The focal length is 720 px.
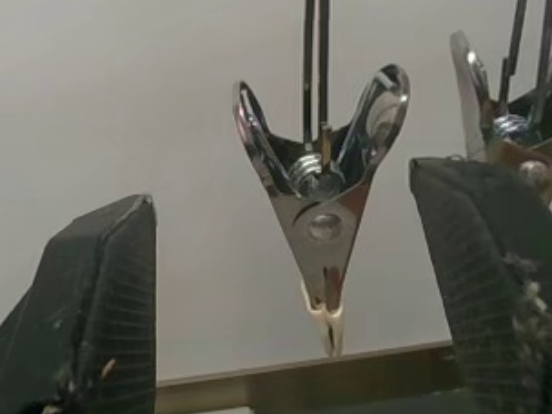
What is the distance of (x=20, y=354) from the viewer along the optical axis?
0.222ft

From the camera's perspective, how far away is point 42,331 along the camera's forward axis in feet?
0.23

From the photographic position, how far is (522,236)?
77 millimetres

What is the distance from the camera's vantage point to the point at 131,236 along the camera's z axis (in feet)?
0.29

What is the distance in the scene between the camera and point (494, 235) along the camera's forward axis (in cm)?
7.7

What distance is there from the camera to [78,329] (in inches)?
2.75

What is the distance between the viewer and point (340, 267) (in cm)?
21.2
